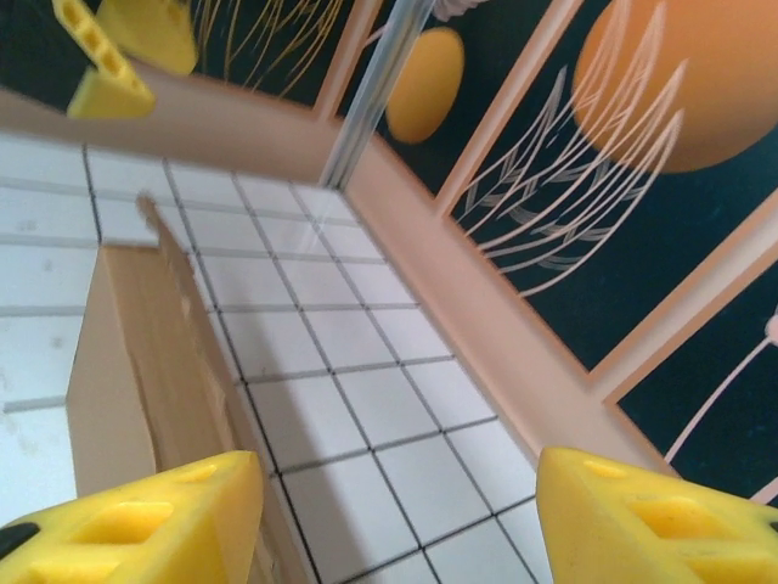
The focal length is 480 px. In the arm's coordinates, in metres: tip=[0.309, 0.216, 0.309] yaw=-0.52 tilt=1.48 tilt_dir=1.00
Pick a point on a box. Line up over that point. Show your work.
Box: pixel (134, 354)
Going straight down, the gripper lands: below the image
Error right in the image ≈ -0.082 m
Error up in the image ≈ 0.128 m
Image right, in the arm's axes = (cos(yaw), sin(yaw)) = (cos(-0.52), sin(-0.52)) = (0.868, -0.497)
Image up, in the arm's axes = (-sin(yaw), cos(yaw)) = (0.497, 0.868)
Move = error right × image right + error up × image up = -0.082 × (0.868, -0.497) + 0.128 × (0.497, 0.868) = (-0.008, 0.152) m
Target = tip + move = (0.309, 0.216) + (-0.008, 0.152) = (0.301, 0.368) m
Distance to move = √((-0.008)² + 0.152²) = 0.152 m
Lined up already (within 0.02 m)? 0.152 ≥ 0.02, so no
